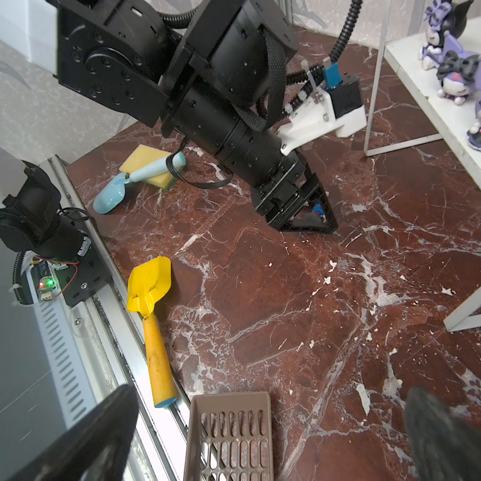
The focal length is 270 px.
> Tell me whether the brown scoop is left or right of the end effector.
left
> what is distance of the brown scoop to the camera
290 millimeters
